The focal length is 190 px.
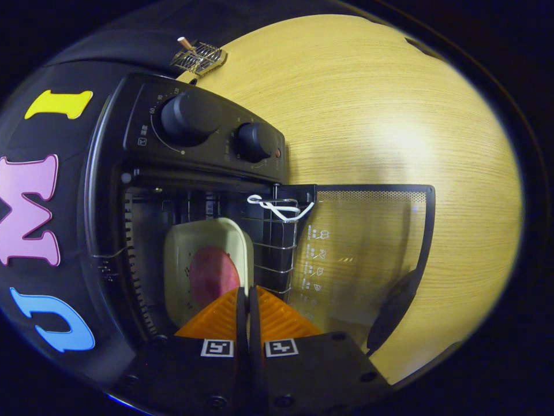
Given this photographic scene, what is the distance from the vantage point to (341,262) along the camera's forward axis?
188 mm

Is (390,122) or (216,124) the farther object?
(390,122)

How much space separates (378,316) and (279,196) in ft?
0.64

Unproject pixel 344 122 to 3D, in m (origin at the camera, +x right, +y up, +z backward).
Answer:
(0.081, 0.110, -0.184)

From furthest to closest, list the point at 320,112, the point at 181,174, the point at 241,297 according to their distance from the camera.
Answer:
1. the point at 320,112
2. the point at 241,297
3. the point at 181,174

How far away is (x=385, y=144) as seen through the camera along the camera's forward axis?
16.4 centimetres

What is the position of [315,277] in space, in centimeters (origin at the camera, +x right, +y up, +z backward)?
(4.7, -9.0, -20.2)

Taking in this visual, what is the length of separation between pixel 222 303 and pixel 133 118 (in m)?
0.14

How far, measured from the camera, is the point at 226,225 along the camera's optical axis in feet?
0.51

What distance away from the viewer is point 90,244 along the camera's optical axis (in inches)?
2.11

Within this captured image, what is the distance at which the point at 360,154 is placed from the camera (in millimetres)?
179

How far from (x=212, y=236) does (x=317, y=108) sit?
206 mm

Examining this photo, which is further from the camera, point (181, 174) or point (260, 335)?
point (181, 174)

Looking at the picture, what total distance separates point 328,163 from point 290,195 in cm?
6.6

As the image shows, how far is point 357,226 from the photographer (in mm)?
182

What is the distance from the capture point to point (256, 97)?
24.3 centimetres

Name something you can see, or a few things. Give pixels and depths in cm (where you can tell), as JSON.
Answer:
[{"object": "reddish food", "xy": [213, 276], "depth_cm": 15.9}, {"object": "glass door", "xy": [362, 254]}, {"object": "toaster oven", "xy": [194, 174], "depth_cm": 10.3}]

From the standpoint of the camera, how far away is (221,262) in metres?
0.16
